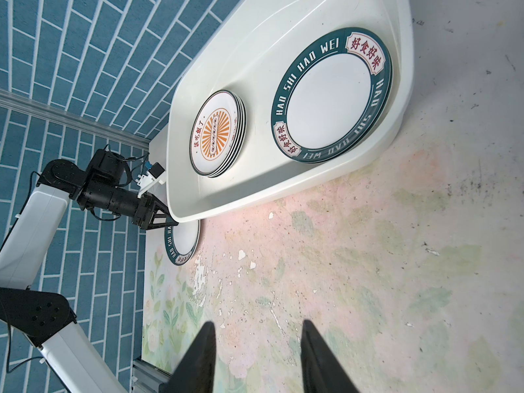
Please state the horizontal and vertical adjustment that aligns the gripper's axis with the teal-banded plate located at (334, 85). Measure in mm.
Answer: 123 to the right / 88 up
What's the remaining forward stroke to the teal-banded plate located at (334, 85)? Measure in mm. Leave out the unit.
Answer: 301
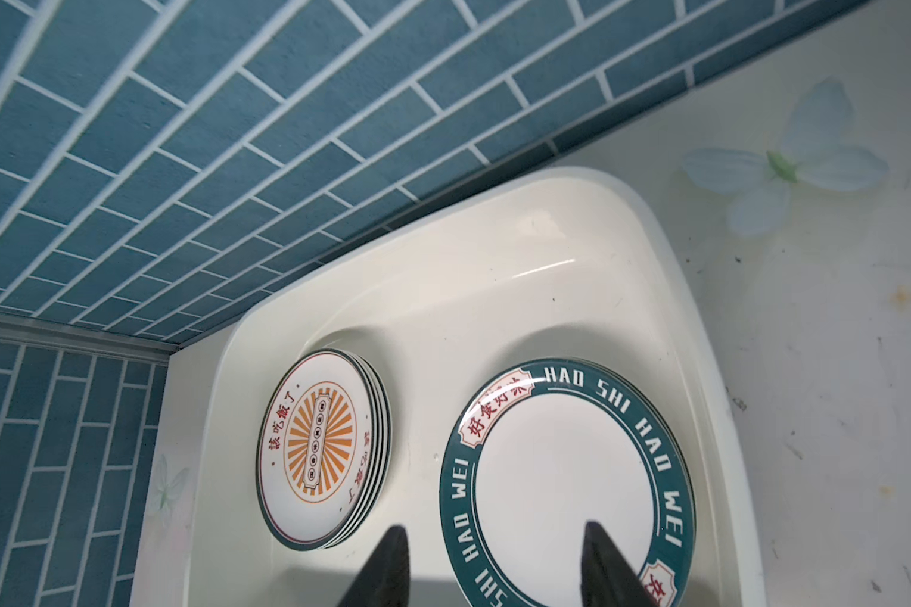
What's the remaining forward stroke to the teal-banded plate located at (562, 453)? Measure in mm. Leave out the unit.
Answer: 161
